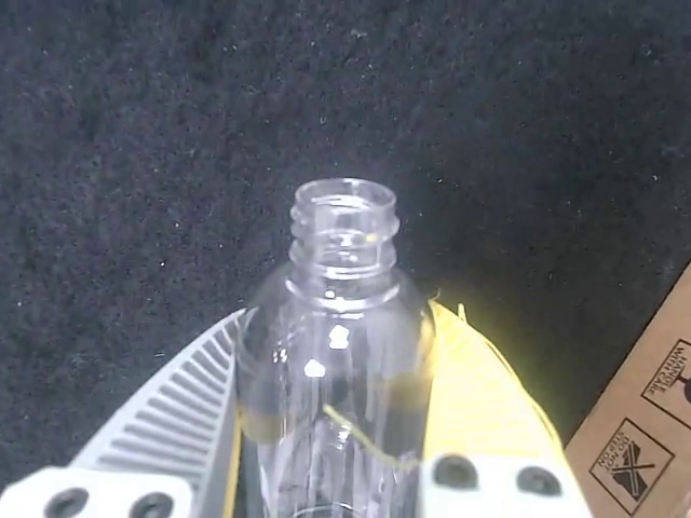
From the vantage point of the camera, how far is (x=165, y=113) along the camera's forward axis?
14.8 cm

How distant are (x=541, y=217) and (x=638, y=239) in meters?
0.035

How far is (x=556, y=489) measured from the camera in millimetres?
75

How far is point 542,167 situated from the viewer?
6.30 inches

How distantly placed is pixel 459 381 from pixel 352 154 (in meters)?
0.081

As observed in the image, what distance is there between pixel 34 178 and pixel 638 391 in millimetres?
201

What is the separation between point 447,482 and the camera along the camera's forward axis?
7.7 centimetres

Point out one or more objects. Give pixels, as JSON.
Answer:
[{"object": "clear bottle", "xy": [339, 324]}, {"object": "box", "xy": [637, 431]}]

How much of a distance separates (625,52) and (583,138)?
0.029m

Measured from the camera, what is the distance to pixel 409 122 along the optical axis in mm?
154

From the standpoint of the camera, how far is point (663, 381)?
0.153 metres

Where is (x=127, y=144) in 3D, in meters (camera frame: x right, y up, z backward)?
(-0.062, 0.033, -0.148)

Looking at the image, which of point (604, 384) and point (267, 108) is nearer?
point (267, 108)

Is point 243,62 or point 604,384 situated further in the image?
point 604,384

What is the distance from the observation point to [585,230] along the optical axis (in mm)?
165

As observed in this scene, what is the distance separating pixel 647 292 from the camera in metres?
0.170

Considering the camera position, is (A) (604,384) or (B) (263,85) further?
(A) (604,384)

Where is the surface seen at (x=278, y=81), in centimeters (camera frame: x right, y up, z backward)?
(-1.6, 5.2, -14.8)
